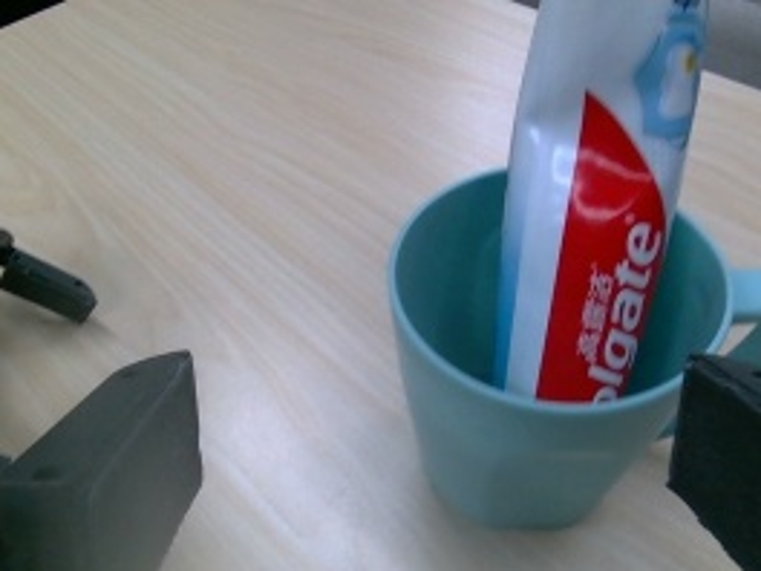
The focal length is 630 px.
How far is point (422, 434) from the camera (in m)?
0.197
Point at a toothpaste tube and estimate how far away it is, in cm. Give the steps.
Position in the image: (612, 67)
Edge pixels: (512, 178), (674, 209)
Apparent span = √((674 − 512)² + (209 − 178)²) = 165 px
Physical span ≈ 4.3 cm
Depth = focal length × physical span ÷ apparent span = 630 × 4.3 ÷ 165 = 16.4 cm
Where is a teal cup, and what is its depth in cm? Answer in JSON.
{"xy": [526, 457], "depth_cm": 15.9}
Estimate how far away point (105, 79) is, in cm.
43.5
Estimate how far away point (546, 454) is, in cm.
15.4
